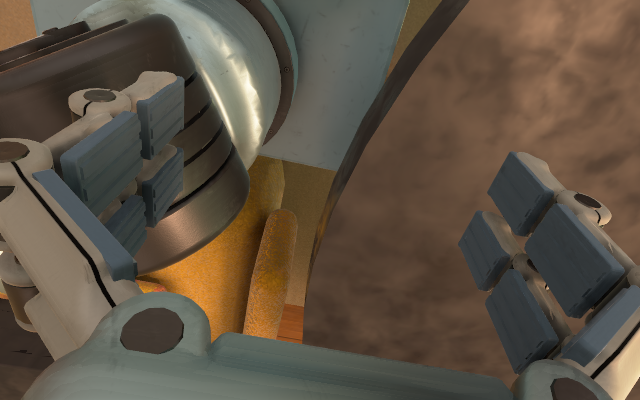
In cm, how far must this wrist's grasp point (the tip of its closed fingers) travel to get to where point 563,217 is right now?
7.7

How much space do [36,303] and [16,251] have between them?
2.7 centimetres

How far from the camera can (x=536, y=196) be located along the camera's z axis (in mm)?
120

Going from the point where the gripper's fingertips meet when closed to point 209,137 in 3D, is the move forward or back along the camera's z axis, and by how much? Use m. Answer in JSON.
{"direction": "forward", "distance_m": 0.089}

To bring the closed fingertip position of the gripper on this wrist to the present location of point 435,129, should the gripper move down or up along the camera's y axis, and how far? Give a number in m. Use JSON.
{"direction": "up", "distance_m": 0.037}

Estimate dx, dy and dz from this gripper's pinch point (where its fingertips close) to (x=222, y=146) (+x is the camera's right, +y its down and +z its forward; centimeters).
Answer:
(-7.2, -2.4, 10.2)

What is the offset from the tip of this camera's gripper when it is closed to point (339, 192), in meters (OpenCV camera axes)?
(0.009, 0.006, 0.153)

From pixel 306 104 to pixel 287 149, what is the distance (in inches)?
2.63

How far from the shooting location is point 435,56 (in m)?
0.23

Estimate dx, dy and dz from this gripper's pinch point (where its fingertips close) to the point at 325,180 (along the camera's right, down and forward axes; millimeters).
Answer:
(11, -51, 1056)

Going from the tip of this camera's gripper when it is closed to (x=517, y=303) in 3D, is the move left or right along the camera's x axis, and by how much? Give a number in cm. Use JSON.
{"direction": "right", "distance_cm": 5.6}

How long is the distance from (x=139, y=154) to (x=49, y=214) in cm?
4.6

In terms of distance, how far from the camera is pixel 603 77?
23.5 cm

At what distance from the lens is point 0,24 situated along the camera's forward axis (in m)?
0.98

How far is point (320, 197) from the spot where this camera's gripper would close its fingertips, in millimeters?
1093

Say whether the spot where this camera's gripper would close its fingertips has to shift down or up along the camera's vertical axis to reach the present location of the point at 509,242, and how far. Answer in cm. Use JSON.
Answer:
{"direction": "down", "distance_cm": 2.8}

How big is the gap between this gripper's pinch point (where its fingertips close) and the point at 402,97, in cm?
12.4

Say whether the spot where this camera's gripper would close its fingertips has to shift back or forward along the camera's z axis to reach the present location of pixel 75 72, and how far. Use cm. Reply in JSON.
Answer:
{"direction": "forward", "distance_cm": 2.7}

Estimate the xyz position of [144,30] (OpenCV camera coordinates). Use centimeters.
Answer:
(-9.3, -9.0, 19.8)

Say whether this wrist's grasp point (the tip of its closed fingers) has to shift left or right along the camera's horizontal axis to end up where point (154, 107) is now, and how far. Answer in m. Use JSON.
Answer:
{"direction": "left", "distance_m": 0.056}
